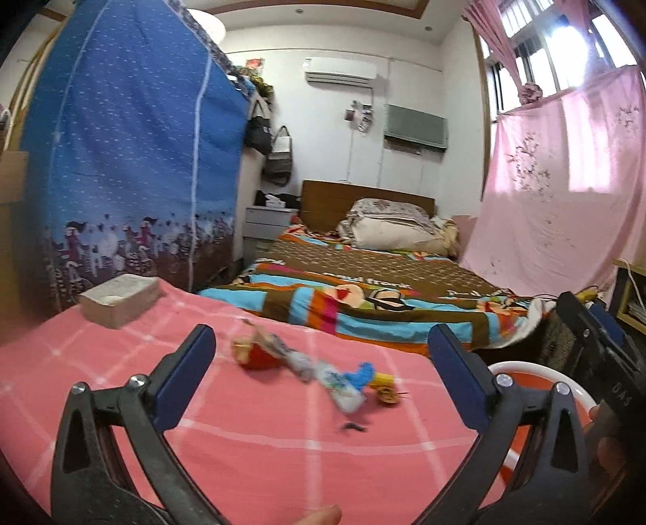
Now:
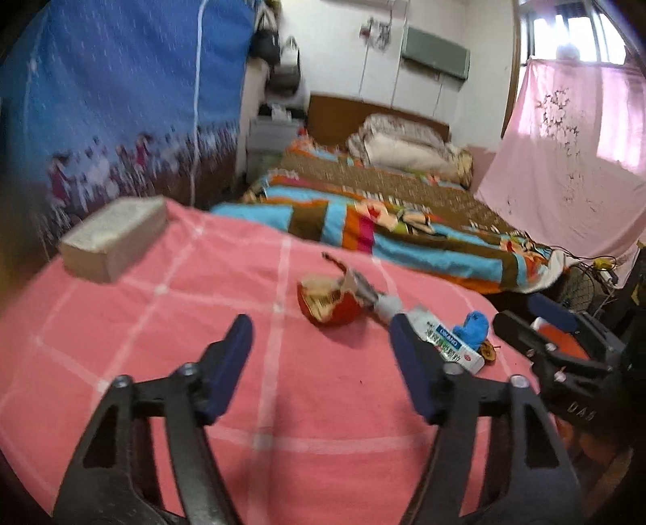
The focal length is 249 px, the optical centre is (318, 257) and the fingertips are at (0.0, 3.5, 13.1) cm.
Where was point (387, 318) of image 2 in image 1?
[296, 369]
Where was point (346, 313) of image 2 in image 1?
[261, 360]
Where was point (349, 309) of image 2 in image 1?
[262, 358]
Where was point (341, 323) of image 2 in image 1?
[262, 368]
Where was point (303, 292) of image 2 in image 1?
[236, 345]
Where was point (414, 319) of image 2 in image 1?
[319, 370]
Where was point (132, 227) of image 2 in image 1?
[133, 294]
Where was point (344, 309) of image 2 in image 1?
[257, 357]
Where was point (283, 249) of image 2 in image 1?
[236, 321]
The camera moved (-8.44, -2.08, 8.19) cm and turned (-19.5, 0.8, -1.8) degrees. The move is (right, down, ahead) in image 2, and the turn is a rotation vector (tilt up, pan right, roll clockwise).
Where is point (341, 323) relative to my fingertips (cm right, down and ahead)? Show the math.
Match in image 1: (262, 368)
Lens distortion: too large to triangulate
Depth ≈ 18.0 cm
Right of the camera = (x − centre x) × depth / focal length = (341 − 318) × 18.0 / 249 = 1.7 cm
Down from the camera = (y − centre y) × depth / focal length = (323 − 257) × 18.0 / 249 = 4.8 cm
From the fingertips = (right, down, depth) − fingertips = (1.7, 4.8, 18.0) − (0.0, 3.5, 13.1) = (1.7, 1.3, 4.9) cm
Would closing now pinch that exact spot? no
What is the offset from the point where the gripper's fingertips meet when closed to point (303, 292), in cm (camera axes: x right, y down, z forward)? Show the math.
Match in image 1: (236, 345)
Lens distortion: too large to triangulate
Depth ≈ 18.2 cm
Right of the camera = (x − centre x) × depth / focal length = (303 − 318) × 18.2 / 249 = -1.1 cm
Down from the camera = (y − centre y) × depth / focal length = (292 − 257) × 18.2 / 249 = 2.6 cm
From the fingertips = (right, down, depth) − fingertips = (-1.1, 2.6, 18.2) − (0.0, 3.5, 13.1) = (-1.1, -0.9, 5.1) cm
Would closing now pinch that exact spot? no
